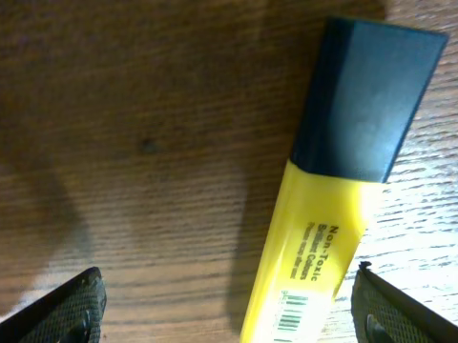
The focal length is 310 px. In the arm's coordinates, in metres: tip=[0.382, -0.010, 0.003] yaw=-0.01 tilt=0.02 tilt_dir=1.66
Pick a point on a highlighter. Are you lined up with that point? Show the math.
Highlighter: at (379, 57)
Spot straight below the gripper: (228, 257)
Error right in the image ≈ 0.030 m
Error up in the image ≈ 0.065 m
Image right, in the arm's axes = (cos(yaw), sin(yaw)) = (cos(-0.01), sin(-0.01)) = (1.000, -0.010)
Image up, in the arm's axes = (-sin(yaw), cos(yaw)) = (0.010, 1.000)
Move = error right * image right + error up * image up = 0.030 * (1.000, -0.010) + 0.065 * (0.010, 1.000) = (0.031, 0.065) m
New position = tip + move = (0.382, -0.010) + (0.031, 0.065) = (0.413, 0.055) m
Length of the move = sqrt(0.031^2 + 0.065^2) = 0.072 m
Lined up (within 0.02 m)? 0.072 >= 0.02, so no
